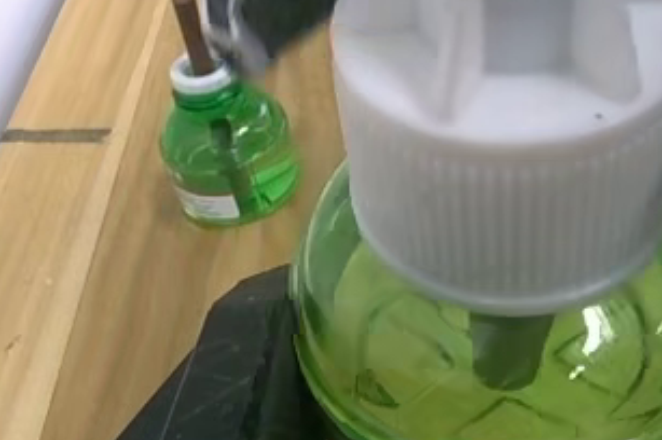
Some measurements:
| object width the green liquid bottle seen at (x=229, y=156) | 4 centimetres |
